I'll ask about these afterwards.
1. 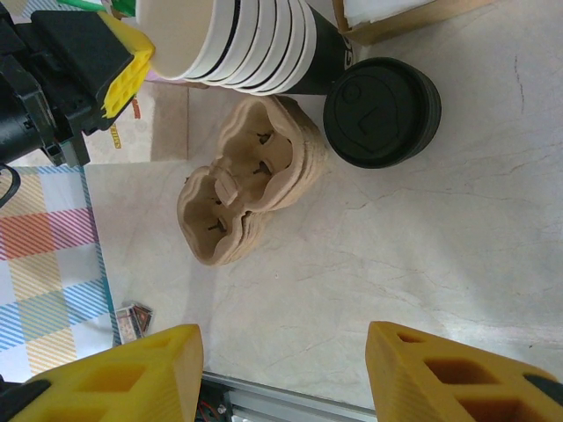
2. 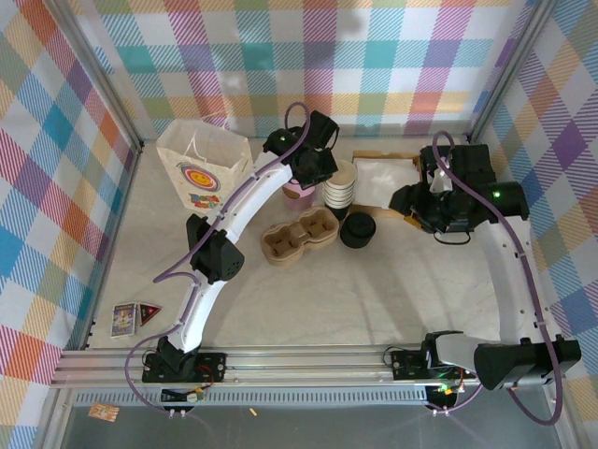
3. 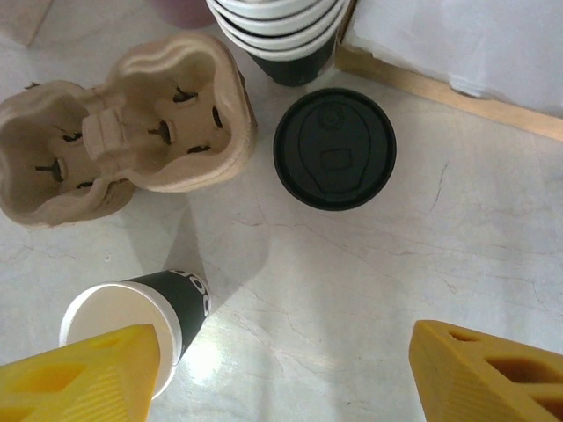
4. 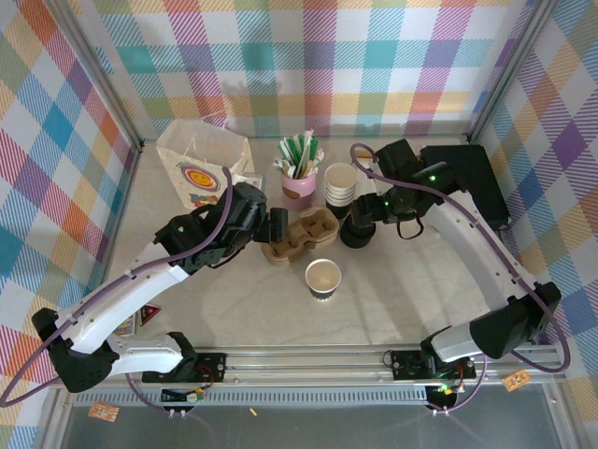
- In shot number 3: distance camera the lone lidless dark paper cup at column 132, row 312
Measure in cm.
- 23.8 centimeters.
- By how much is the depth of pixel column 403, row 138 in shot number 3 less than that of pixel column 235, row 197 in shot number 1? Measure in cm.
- 6.2 centimeters.
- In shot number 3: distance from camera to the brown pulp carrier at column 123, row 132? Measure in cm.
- 25.8 centimeters.
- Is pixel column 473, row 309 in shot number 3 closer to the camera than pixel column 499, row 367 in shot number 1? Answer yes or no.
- No.
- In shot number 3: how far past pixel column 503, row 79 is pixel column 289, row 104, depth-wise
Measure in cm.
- 7.4 centimeters.
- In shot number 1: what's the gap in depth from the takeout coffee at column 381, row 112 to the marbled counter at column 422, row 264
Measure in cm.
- 7.3 centimeters.
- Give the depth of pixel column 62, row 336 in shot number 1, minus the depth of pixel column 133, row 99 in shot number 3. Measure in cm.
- 48.4 centimeters.
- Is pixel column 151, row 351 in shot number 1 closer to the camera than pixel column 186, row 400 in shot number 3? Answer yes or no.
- Yes.
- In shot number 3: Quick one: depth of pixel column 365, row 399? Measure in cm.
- 32.1 centimeters.
